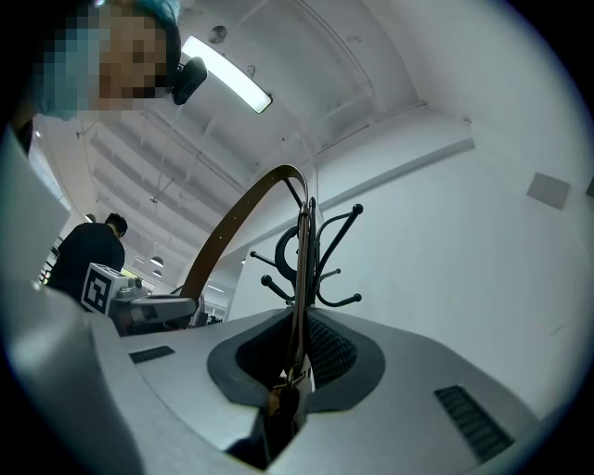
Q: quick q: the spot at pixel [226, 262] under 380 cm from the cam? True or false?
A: True.
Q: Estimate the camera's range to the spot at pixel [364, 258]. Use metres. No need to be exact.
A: The range from the camera to the spot at pixel [364, 258] is 0.68 m.
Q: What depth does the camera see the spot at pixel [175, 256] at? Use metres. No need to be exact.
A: From the viewpoint of this photo, the spot at pixel [175, 256] is 5.38 m away.
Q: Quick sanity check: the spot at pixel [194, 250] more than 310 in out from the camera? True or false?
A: False.
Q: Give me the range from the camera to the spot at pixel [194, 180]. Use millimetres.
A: The depth of the spot at pixel [194, 180] is 2451 mm.
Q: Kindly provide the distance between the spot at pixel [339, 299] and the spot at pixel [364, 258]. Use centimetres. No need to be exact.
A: The distance from the spot at pixel [339, 299] to the spot at pixel [364, 258] is 24 cm.
